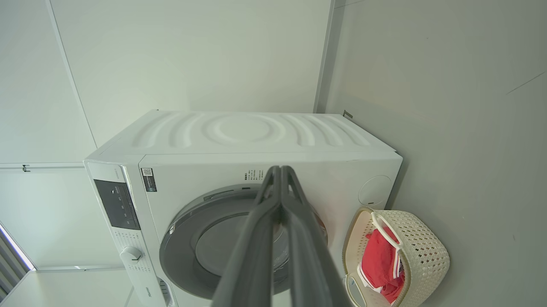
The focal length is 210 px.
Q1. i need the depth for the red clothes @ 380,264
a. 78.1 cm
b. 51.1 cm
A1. b

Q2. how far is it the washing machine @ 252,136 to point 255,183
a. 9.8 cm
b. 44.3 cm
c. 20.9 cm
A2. c

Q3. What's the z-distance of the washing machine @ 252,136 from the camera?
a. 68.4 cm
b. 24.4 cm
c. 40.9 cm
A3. a

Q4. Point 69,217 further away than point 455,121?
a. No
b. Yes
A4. b

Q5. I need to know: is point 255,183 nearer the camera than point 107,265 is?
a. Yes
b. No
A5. a

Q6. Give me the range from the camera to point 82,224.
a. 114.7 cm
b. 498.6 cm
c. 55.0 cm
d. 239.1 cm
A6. a

